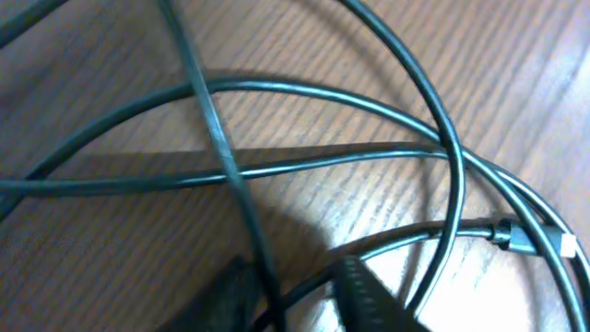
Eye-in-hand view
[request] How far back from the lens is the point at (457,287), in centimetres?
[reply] 11.0 centimetres
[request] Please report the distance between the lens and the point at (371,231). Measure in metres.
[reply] 0.107 metres
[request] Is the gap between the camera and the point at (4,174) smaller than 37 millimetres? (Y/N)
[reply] N
